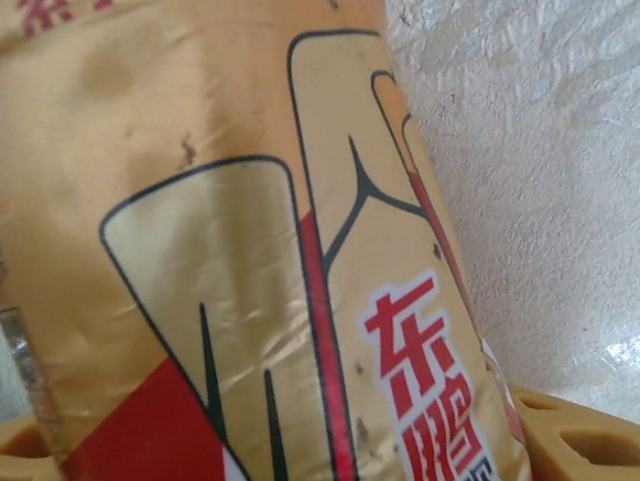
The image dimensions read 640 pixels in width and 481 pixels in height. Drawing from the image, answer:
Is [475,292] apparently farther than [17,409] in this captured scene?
No

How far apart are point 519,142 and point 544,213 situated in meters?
0.015

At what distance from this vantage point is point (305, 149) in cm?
5.1

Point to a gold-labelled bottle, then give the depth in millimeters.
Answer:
(251, 260), 48 millimeters

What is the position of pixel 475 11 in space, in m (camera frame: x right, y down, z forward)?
(0.029, -0.042, 0.079)

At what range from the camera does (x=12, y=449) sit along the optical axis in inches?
2.53

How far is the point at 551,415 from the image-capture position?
7.3 cm

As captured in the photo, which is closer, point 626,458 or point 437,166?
point 626,458

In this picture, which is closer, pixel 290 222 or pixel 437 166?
pixel 290 222

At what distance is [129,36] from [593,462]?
0.281 feet

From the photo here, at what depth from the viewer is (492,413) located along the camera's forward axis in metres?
0.060

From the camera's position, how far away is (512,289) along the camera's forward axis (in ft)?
0.298

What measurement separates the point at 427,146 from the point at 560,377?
59mm

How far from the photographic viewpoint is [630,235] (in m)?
0.086

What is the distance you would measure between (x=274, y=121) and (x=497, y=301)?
0.066 m

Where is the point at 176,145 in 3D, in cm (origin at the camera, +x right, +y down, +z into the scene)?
(-1.6, -1.0, 4.8)

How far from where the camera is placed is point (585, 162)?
0.273 ft

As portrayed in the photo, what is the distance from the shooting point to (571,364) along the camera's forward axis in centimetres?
9.4
